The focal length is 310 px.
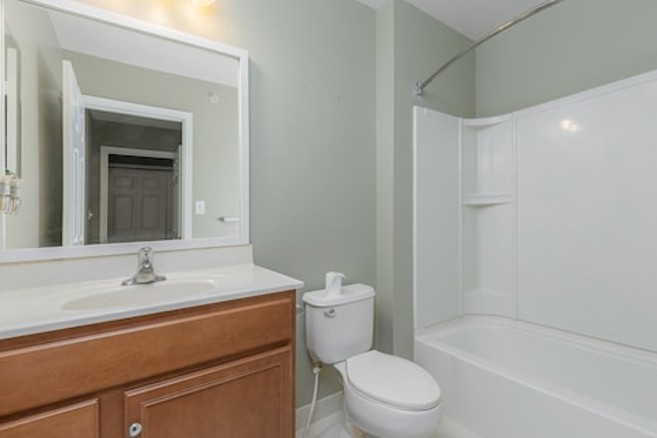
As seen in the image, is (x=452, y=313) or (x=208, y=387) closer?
(x=208, y=387)

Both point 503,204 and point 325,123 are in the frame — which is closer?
point 325,123

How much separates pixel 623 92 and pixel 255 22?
194 centimetres

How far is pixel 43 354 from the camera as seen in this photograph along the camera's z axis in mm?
764

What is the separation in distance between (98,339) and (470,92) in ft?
8.35

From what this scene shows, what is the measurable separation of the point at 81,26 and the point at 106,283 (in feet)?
3.18

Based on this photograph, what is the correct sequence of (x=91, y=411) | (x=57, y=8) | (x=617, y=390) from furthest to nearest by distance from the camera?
(x=617, y=390) → (x=57, y=8) → (x=91, y=411)

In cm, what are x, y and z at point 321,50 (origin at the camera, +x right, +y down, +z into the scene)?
(-3, -94, 175)

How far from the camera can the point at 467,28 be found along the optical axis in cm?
214

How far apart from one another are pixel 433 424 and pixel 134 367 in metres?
1.04

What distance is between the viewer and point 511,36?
2138 mm

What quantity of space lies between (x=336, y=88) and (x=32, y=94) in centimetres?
129

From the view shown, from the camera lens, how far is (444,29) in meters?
2.08

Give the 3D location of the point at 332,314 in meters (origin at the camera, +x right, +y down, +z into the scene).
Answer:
(0.03, 0.46, 1.51)

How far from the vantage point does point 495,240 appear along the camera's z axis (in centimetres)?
213

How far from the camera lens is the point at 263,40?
5.19ft

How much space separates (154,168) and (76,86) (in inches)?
15.2

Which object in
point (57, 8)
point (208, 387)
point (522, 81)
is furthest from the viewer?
point (522, 81)

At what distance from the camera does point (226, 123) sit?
1498 mm

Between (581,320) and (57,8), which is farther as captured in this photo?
(581,320)

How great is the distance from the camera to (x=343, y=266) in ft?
5.95

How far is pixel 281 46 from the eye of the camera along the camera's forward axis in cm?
163

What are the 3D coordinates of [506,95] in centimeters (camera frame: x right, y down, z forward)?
(128, -88, 217)
